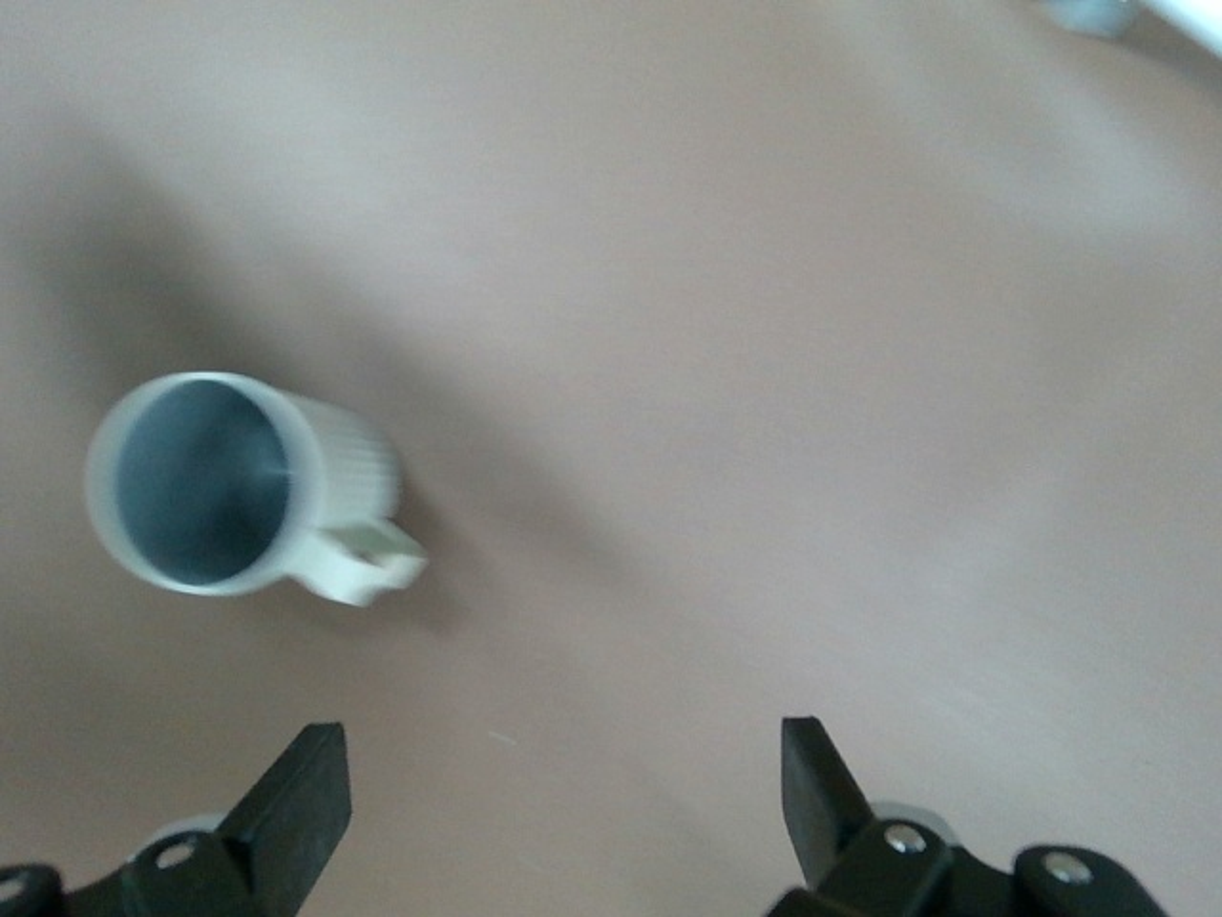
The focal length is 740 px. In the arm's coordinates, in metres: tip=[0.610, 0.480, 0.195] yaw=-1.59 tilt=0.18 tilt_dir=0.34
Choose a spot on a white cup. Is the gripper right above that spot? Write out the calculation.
White cup: at (231, 486)
Where the gripper would land: (615, 605)
Gap right in the image ≈ -0.165 m
Gap up in the image ≈ 0.058 m
Image right, in the arm's axes = (cos(yaw), sin(yaw)) = (cos(-1.59), sin(-1.59)) = (-0.019, -1.000)
Image up, in the arm's axes = (-sin(yaw), cos(yaw)) = (1.000, -0.019)
Move = gap right * image right + gap up * image up = -0.165 * (-0.019, -1.000) + 0.058 * (1.000, -0.019) = (0.061, 0.164) m
Target = tip + move = (0.610, 0.480) + (0.061, 0.164) = (0.671, 0.644) m
Distance to move = sqrt(0.061^2 + 0.164^2) = 0.175 m
Lined up (within 0.02 m)? 0.175 >= 0.02, so no
